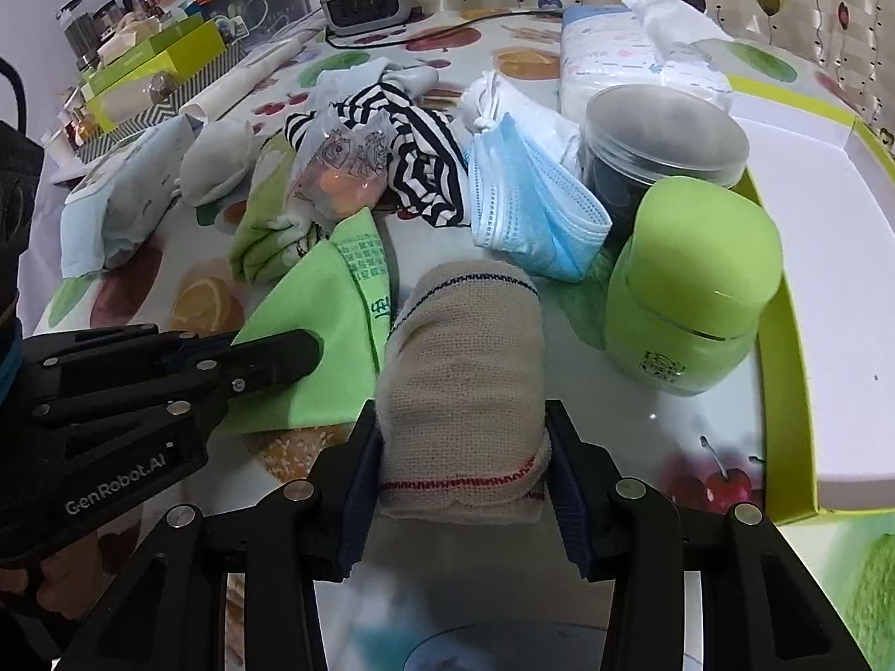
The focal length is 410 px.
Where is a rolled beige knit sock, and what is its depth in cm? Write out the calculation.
Location: (462, 355)
Opposite edges: (376, 396), (545, 390)
Size in pixels = √((545 - 376)² + (396 - 390)²) = 169 px
Physical size ≈ 4.4 cm
Depth = focal length × physical size / size in pixels = 410 × 4.4 / 169 = 10.7 cm
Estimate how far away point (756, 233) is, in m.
0.095
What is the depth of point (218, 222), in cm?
24.2
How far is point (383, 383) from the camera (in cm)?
10.8
